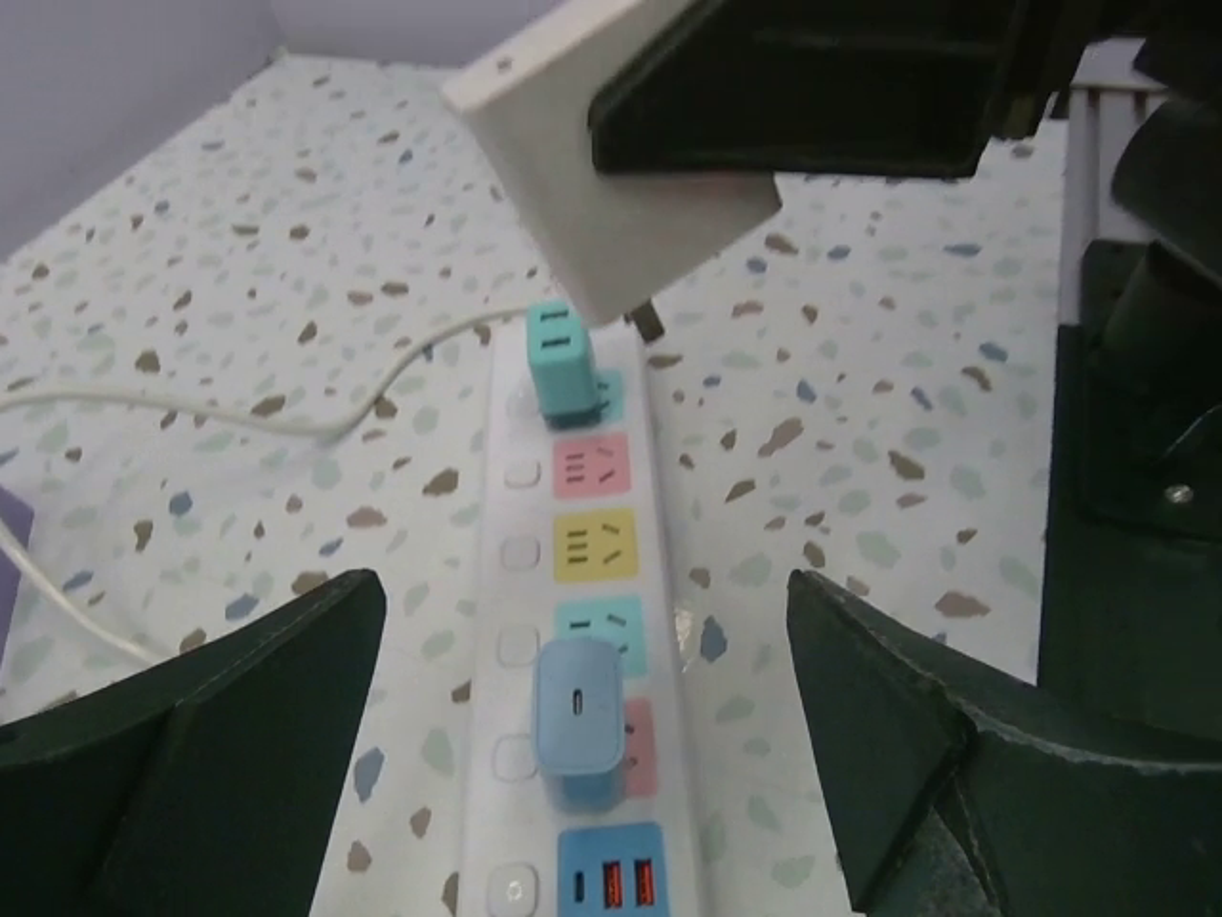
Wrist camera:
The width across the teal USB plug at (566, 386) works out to 0.027 m.
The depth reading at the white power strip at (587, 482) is 0.329 m.
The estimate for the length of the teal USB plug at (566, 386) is 0.058 m.
